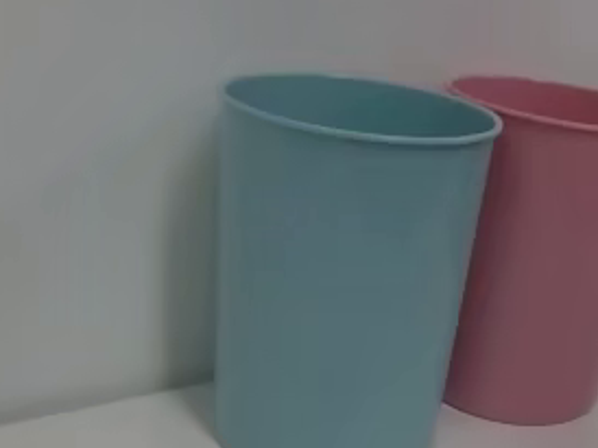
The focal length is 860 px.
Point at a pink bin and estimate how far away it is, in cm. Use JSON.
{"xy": [555, 250], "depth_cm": 56.6}
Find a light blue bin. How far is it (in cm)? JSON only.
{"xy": [348, 283], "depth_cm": 46.1}
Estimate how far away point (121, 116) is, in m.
0.51
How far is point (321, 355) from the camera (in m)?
0.48
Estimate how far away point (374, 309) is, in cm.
47.2
